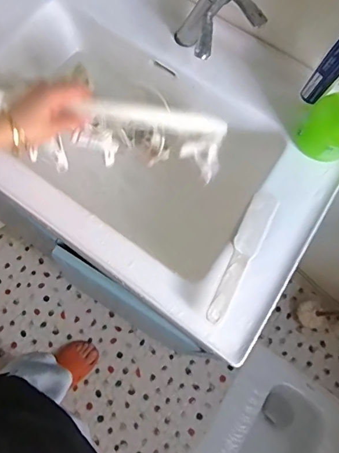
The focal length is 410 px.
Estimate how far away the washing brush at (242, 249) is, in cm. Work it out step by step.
Edge pixels: (269, 192), (211, 322)
Real span across the line of sight ≈ 20.5 cm
Span in the image = √((269 - 211)² + (322 - 192)²) = 142 px
Depth = focal length × real span / span in the image = 410 × 20.5 / 142 = 59.2 cm
